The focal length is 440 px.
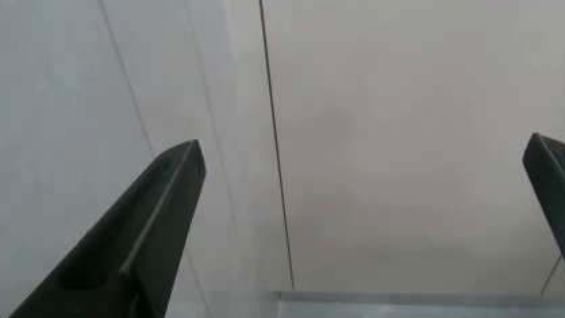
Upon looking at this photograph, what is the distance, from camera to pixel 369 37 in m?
0.520

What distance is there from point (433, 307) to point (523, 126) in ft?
1.190

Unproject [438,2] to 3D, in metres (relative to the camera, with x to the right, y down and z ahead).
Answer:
(0.174, -0.174, 0.478)

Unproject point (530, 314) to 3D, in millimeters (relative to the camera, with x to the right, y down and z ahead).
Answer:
(435, 273, 722)

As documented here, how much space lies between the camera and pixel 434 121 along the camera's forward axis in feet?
1.930

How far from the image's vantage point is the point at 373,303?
0.764 m

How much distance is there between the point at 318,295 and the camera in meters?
0.793

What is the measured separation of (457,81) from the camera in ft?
1.781

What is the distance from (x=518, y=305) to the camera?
0.737 meters

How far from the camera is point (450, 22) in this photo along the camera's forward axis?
1.617ft

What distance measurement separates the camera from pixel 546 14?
46.2cm

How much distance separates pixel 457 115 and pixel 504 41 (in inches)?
4.59

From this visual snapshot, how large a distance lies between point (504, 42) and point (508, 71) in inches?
1.58

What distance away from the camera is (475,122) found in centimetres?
57.6

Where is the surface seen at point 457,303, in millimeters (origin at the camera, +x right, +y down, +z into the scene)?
(312, 258, 749)

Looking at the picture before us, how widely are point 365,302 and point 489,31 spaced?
49.8 centimetres
